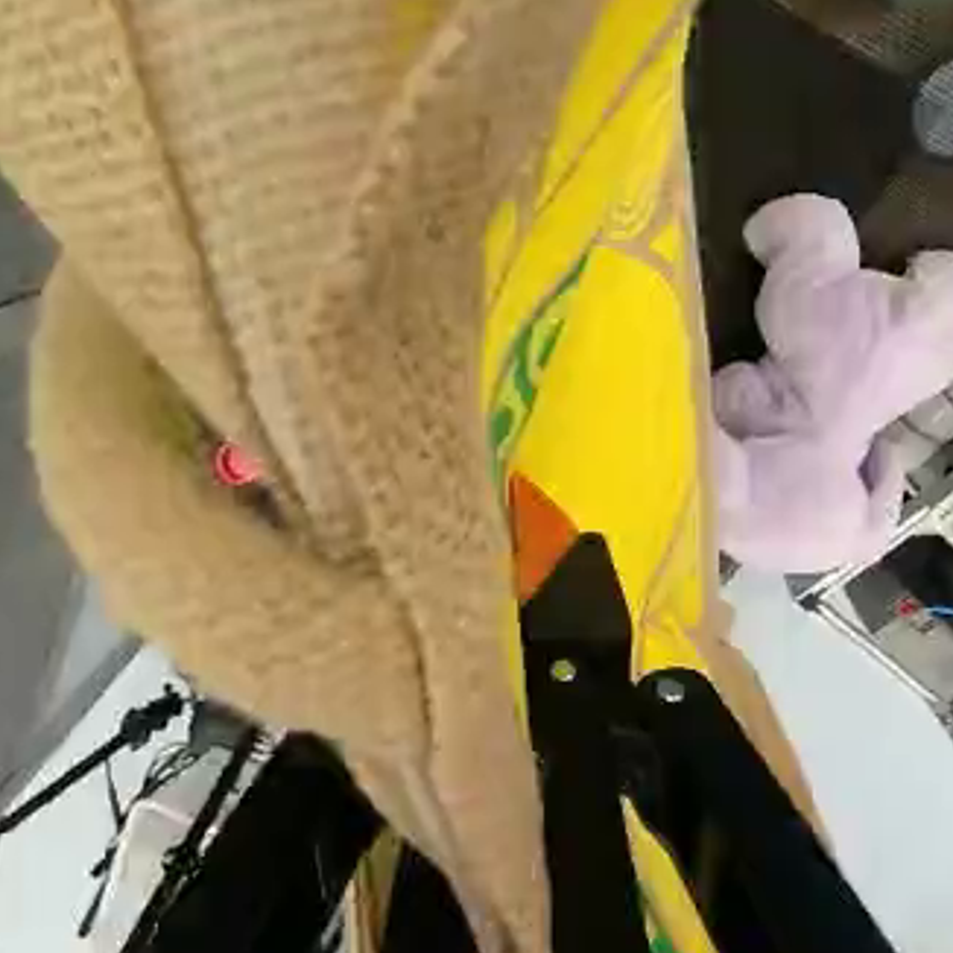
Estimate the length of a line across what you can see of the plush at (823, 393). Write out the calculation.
Actual size ≈ 23.8 cm
Edges: (757, 566), (871, 271)
Apparent size = √((871 - 757)² + (566 - 271)²) = 316 px
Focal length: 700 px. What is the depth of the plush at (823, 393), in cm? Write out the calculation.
Distance from the camera = focal length × actual size / apparent size = 700 × 23.8 / 316 = 52.7 cm
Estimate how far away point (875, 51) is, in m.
0.56
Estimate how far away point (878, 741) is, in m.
1.63
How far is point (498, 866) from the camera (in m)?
0.09
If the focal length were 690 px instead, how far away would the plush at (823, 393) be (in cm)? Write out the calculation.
Distance from the camera = focal length × actual size / apparent size = 690 × 23.8 / 316 = 52.0 cm
